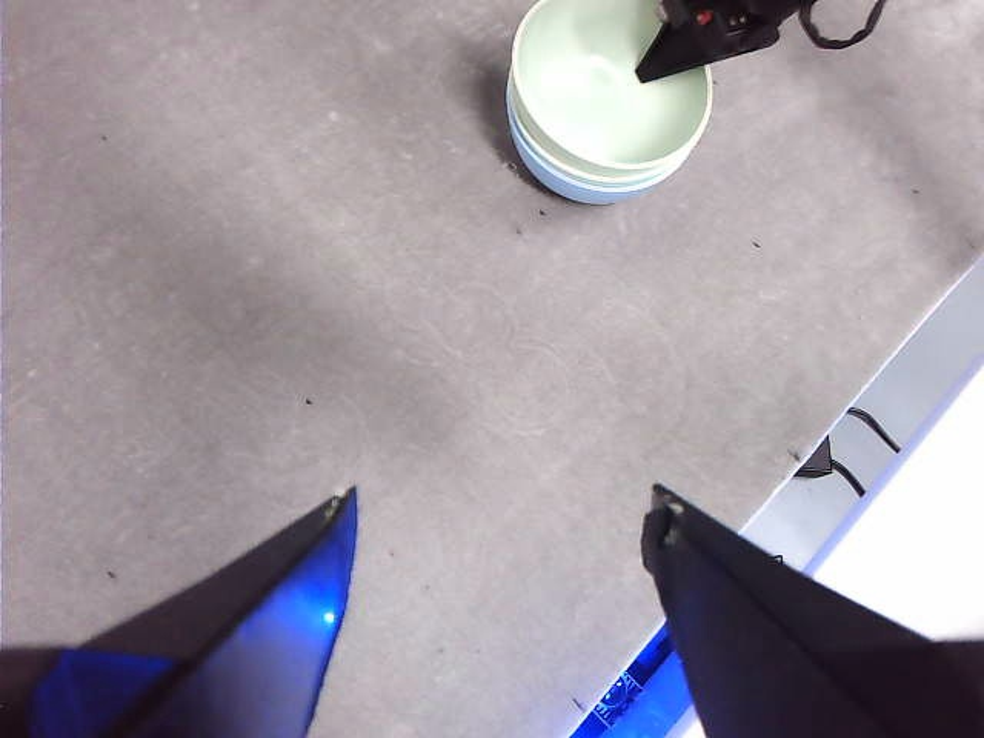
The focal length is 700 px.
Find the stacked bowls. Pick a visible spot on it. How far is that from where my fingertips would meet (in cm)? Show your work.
Where the fingertips would meet: pixel (502, 510), depth ~ 13.3 cm
Stacked bowls: pixel (594, 106), depth ~ 51.3 cm
Ahead = object depth - fingertip depth = 51.3 - 13.3 = 38.0 cm
Right of the fingertips ~ 6.7 cm
Down from the fingertips ~ -22.0 cm
Total distance = sqrt(ahead**2 + right**2 + down**2) = sqrt(38.0**2 + 6.7**2 + (-22.0)**2) = 44.4 cm
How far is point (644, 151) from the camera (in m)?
0.494
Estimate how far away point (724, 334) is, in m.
0.508
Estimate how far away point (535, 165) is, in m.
0.482
